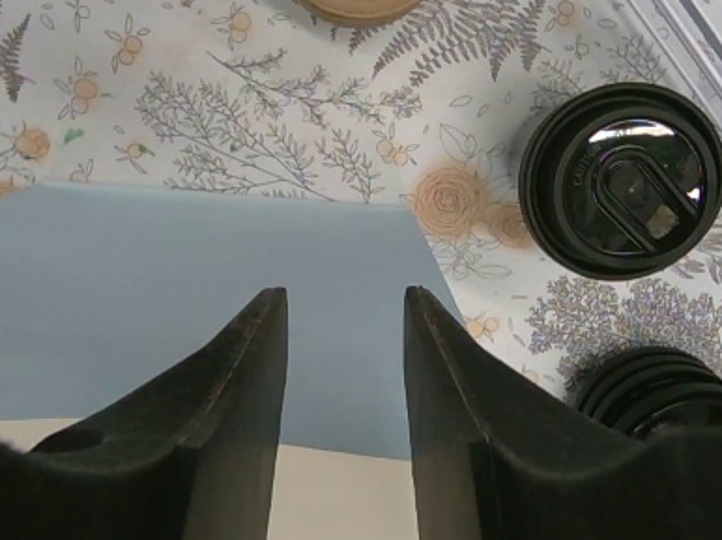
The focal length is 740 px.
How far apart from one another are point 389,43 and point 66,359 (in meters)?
0.273

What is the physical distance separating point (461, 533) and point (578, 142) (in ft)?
0.850

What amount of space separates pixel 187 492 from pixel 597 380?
1.290 ft

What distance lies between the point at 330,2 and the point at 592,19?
161 millimetres

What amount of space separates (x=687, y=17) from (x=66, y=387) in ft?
1.230

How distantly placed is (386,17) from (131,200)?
0.167m

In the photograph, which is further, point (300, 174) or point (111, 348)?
point (300, 174)

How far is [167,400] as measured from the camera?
8.9 cm

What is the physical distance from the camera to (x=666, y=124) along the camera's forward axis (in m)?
0.308

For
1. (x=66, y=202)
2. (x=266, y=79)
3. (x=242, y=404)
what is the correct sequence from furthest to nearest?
(x=266, y=79) > (x=66, y=202) > (x=242, y=404)

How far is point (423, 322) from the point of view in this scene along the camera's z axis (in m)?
0.124

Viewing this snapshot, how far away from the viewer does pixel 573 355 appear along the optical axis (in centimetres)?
44.7

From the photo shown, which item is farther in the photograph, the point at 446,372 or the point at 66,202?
the point at 66,202

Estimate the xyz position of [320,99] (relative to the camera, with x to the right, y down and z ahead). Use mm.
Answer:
(-23, -95, 404)

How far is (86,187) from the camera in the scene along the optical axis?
41.3 cm

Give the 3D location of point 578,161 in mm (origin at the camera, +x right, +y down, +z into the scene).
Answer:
(92, -46, 310)

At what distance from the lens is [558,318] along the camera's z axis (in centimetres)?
44.1

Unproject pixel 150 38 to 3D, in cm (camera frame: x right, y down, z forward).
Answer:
(-11.6, -12.8, 39.3)

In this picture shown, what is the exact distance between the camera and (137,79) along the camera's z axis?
39.9 centimetres

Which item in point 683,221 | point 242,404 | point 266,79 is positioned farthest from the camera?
point 266,79

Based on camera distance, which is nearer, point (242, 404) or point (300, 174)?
point (242, 404)

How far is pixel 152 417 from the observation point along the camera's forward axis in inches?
3.29

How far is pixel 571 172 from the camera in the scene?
1.021 feet
